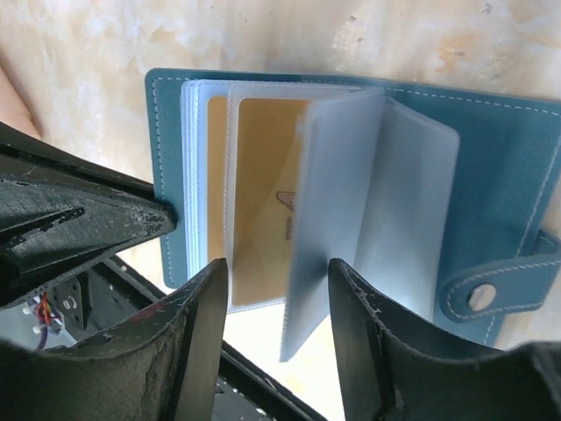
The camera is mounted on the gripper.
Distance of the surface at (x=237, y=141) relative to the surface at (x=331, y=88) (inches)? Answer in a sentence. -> Taking depth into account, the surface at (x=331, y=88) and the surface at (x=237, y=141) are 1.6 inches apart.
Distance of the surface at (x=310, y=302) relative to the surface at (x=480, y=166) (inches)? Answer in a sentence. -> Taking depth into account, the surface at (x=480, y=166) and the surface at (x=310, y=302) are 3.1 inches apart.
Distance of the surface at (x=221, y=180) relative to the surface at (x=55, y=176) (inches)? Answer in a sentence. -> Taking depth into account, the surface at (x=55, y=176) and the surface at (x=221, y=180) are 2.4 inches apart.
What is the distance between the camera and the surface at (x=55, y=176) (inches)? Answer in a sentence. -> The surface at (x=55, y=176) lies at roughly 5.5 inches from the camera.
